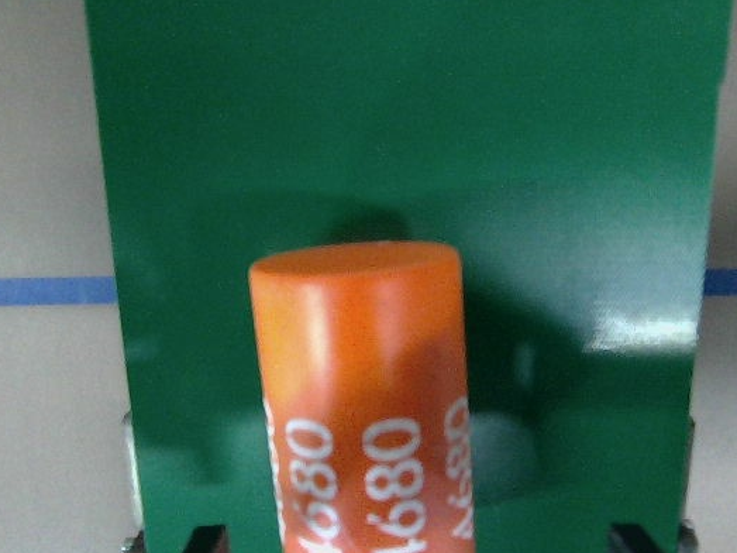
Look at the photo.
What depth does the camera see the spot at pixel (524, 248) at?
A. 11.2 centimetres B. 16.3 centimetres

B.

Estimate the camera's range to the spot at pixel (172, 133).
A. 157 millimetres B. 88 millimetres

A.

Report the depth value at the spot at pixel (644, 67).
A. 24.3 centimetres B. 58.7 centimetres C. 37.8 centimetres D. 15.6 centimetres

D.

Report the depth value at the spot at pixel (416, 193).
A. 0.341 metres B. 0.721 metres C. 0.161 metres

C.

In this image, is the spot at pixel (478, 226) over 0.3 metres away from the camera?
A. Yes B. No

B.

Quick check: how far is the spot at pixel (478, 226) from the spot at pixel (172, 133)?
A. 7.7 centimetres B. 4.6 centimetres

A.

